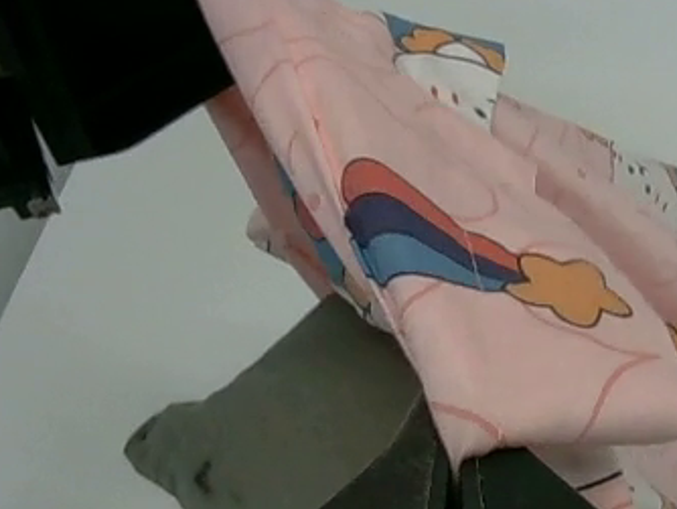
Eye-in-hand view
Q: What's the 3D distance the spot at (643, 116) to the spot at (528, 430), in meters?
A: About 0.559 meters apart.
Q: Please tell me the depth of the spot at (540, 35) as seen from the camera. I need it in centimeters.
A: I'd estimate 69.2 centimeters.
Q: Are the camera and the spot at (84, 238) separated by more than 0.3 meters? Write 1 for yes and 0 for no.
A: 1
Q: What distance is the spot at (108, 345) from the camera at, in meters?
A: Somewhere near 0.783 meters.
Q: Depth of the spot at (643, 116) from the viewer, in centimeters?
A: Around 60.6 centimeters.
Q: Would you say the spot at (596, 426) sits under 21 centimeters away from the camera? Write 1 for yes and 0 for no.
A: 1
